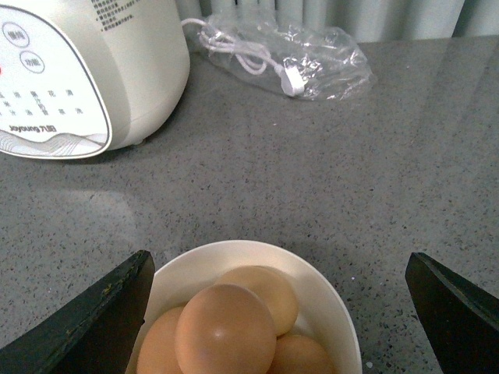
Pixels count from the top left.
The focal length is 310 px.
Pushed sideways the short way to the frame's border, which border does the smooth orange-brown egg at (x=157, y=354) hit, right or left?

Left.

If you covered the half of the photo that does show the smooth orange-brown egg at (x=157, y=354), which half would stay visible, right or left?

Right.

